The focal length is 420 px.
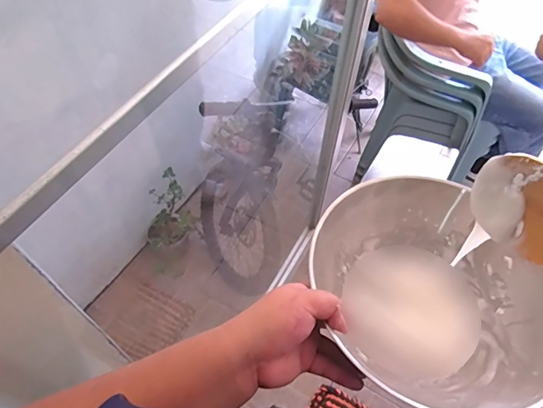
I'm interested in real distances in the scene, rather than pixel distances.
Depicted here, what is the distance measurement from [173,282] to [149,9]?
3.011 ft

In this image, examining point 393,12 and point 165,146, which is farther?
point 165,146

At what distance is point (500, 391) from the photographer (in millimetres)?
377

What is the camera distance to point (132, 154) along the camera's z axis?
52.28 inches

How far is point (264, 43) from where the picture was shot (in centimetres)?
182.7

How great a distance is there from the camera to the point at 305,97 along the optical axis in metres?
1.958

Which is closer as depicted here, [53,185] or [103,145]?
[53,185]

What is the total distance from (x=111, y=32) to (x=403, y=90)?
97.1 centimetres

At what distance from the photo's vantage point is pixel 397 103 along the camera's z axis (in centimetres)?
156.8

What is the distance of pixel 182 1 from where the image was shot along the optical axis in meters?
1.202

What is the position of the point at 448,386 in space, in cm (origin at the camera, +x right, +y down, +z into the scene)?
(17.0, 17.5, 39.9)

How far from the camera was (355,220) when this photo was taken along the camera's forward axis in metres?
0.459

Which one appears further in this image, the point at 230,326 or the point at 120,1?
the point at 120,1

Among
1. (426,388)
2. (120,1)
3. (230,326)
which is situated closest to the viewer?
(230,326)

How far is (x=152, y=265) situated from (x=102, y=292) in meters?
0.203

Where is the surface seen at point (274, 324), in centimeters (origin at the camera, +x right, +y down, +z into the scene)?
(0.2, 9.3, 32.4)

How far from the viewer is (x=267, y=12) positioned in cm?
173.2

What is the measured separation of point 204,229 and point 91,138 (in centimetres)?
131.5

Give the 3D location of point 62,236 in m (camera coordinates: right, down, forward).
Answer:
(-0.651, 0.101, 1.299)

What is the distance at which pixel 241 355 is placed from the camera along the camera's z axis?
32.0 centimetres

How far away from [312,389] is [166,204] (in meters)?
0.821

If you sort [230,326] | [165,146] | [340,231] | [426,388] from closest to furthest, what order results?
[230,326] → [426,388] → [340,231] → [165,146]

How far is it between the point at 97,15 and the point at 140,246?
87.4 cm
